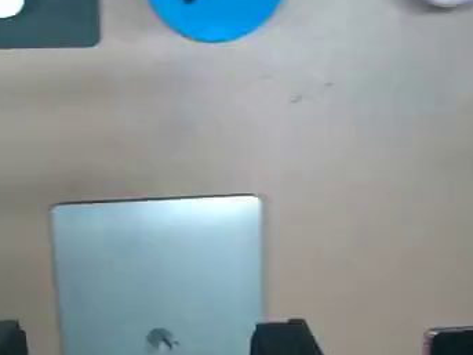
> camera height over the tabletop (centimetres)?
52.9 cm.
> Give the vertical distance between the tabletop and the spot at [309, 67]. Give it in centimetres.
0.0 cm.
